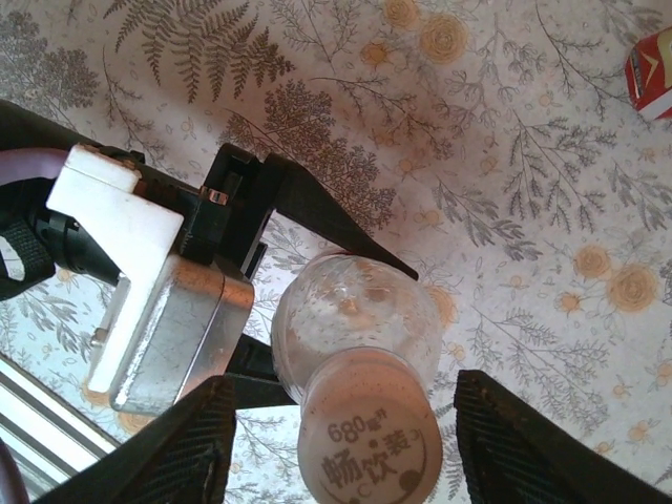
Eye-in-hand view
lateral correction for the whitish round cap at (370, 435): right: 6 millimeters
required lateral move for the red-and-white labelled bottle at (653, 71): right
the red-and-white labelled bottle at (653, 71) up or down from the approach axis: up
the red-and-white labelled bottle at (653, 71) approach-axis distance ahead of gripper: 254 millimeters
